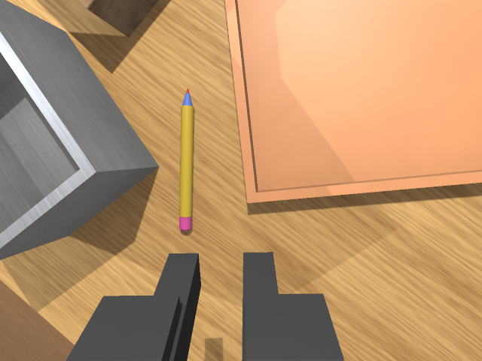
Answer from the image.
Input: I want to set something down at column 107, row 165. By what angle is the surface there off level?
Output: 90°
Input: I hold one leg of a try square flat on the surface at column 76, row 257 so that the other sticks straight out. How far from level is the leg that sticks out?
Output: 90°
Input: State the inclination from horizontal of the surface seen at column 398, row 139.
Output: 0°
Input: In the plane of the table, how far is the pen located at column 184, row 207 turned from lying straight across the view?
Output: 88°
